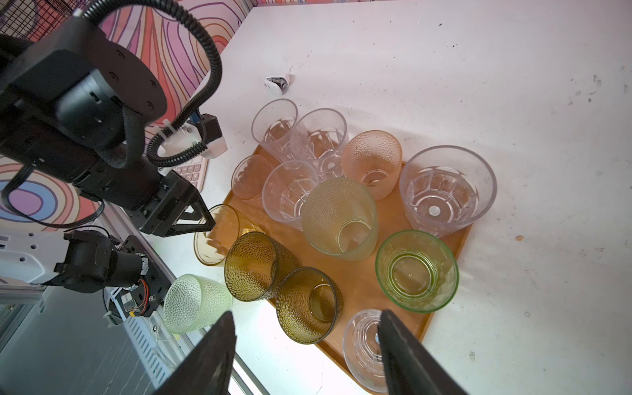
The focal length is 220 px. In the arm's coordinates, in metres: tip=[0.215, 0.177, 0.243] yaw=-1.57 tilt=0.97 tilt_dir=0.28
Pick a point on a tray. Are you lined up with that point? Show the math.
Tray: at (354, 277)
Where the gripper would land, going straight down: (358, 314)
Offset right in the image ≈ -0.010 m
Offset up in the image ≈ 0.042 m
Image right, in the arm's axes = (cos(yaw), sin(yaw)) = (cos(-1.57), sin(-1.57)) = (0.001, -1.000)
Image up, in the arm's axes = (-sin(yaw), cos(yaw)) = (1.000, 0.001)
Move = offset right * image right + offset up * image up = -0.010 * (0.001, -1.000) + 0.042 * (1.000, 0.001) = (0.042, 0.010) m
New position = tip + move = (0.215, 0.177) + (0.042, 0.010) = (0.257, 0.187) m
Length of the move = sqrt(0.042^2 + 0.010^2) = 0.043 m
Lined up (within 0.02 m)? 0.043 >= 0.02, so no
